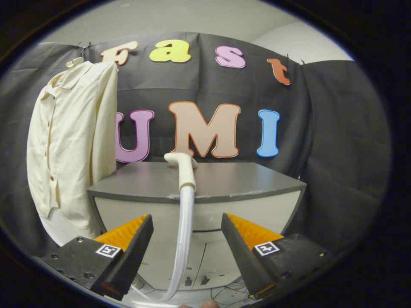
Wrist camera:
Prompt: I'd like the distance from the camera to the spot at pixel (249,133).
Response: 27.8 inches

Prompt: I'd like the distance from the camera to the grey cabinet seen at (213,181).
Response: 12.8 inches

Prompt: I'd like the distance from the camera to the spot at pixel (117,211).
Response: 8.6 inches

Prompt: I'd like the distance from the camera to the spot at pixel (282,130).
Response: 29.3 inches

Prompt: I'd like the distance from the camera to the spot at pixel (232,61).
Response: 24.8 inches

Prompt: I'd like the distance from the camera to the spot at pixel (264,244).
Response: 2.8 inches

